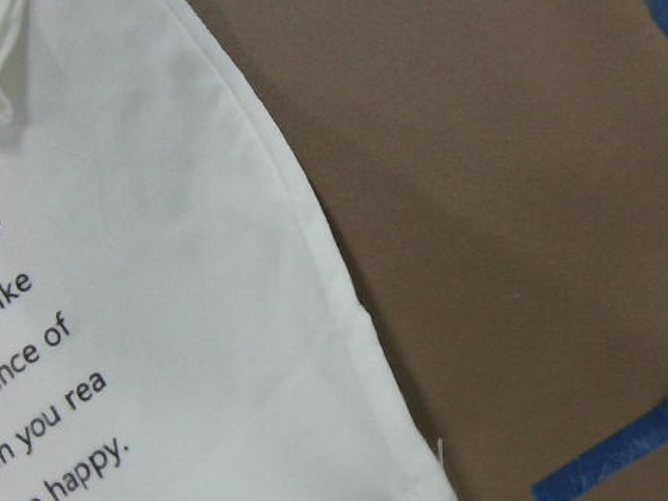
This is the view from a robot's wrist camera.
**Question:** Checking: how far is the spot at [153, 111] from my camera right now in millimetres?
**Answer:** 226 mm

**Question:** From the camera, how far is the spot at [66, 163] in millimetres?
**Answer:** 234 mm

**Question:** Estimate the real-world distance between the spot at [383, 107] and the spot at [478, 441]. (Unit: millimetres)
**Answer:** 111 mm

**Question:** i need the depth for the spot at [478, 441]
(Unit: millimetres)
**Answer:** 204 mm

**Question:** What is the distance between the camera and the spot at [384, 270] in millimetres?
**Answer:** 210 mm

